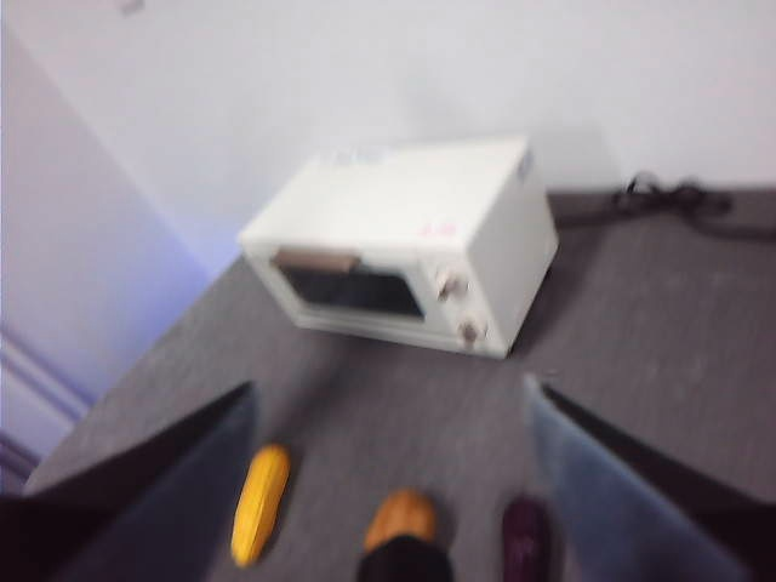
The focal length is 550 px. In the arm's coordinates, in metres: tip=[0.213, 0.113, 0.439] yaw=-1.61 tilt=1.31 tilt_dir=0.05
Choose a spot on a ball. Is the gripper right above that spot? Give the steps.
Ball: pixel (400, 519)
Spot straight below the gripper: below the picture
Offset right in the picture ≈ -0.113 m
Offset up in the picture ≈ 0.193 m
Picture right, in the arm's axes = (cos(yaw), sin(yaw)) = (cos(-1.61), sin(-1.61)) = (-0.039, -0.999)
Picture up, in the arm's axes = (-sin(yaw), cos(yaw)) = (0.999, -0.039)
Move = offset right × picture right + offset up × picture up = -0.113 × (-0.039, -0.999) + 0.193 × (0.999, -0.039) = (0.197, 0.105) m
Goal = tip + move = (0.213, 0.113) + (0.197, 0.105) = (0.410, 0.218) m
Distance to move = √(0.197² + 0.105²) = 0.223 m
Lined up (within 0.02 m)? 0.223 ≥ 0.02, so no
